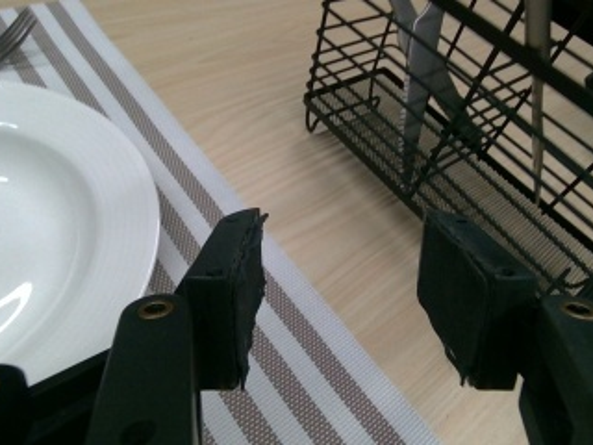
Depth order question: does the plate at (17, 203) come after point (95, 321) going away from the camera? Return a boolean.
true
